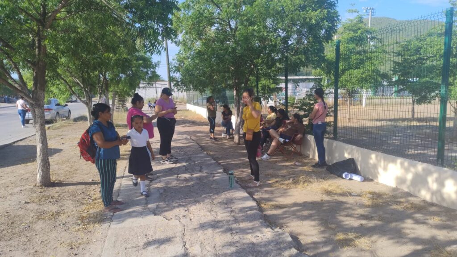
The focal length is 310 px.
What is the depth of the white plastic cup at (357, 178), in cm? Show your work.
Endpoints: (350, 176), (364, 179)
Actual span ~ 25.3 cm
Apparent span = sqrt((364 - 350)**2 + (179 - 176)**2) = 14 px
Depth = focal length * actual span / apparent span = 310 * 25.3 / 14 = 560.2 cm
